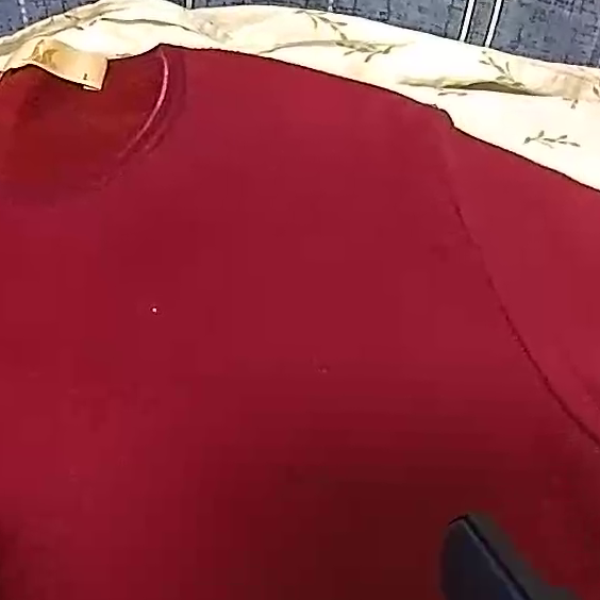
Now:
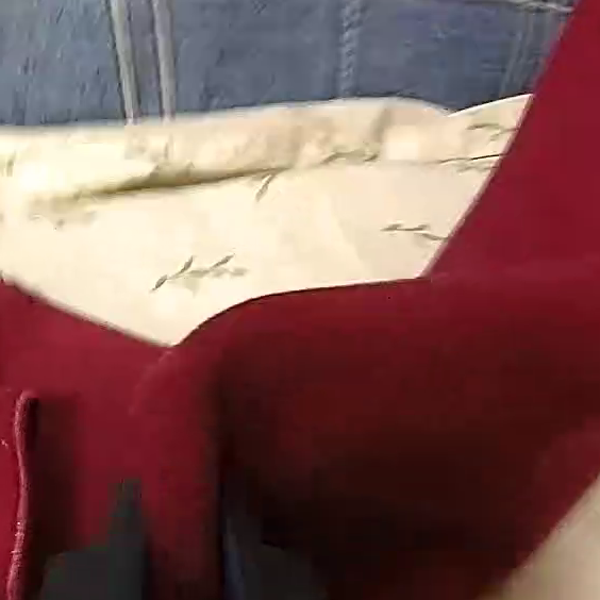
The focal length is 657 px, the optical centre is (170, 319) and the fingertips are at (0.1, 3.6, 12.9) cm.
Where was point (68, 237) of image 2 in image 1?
[451, 102]
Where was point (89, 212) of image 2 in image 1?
[457, 92]
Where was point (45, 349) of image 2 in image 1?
[477, 167]
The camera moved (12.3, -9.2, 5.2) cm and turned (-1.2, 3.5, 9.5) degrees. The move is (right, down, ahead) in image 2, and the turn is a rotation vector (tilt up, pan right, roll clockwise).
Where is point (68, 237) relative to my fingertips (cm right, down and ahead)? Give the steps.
Same point in image 1: (451, 102)
Lens distortion: too large to triangulate
Depth by eye ≈ 21.2 cm
Right of the camera = (x − centre x) × depth ÷ focal length = (68 − 170) × 21.2 ÷ 657 = -3.3 cm
Down from the camera = (y − centre y) × depth ÷ focal length = (237 − 319) × 21.2 ÷ 657 = -2.6 cm
Offset = (right, down, depth) − fingertips = (-3.3, -2.6, 21.2) − (0.1, 3.6, 12.9) = (-3.4, -6.2, 8.3) cm
Between the fingers? no
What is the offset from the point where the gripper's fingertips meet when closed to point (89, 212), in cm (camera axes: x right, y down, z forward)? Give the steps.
Same point in image 1: (457, 92)
Lens distortion: too large to triangulate
Depth by eye ≈ 22.0 cm
Right of the camera = (x − centre x) × depth ÷ focal length = (89 − 170) × 22.0 ÷ 657 = -2.7 cm
Down from the camera = (y − centre y) × depth ÷ focal length = (212 − 319) × 22.0 ÷ 657 = -3.6 cm
Offset = (right, down, depth) − fingertips = (-2.7, -3.6, 22.0) − (0.1, 3.6, 12.9) = (-2.8, -7.2, 9.1) cm
Between the fingers? no
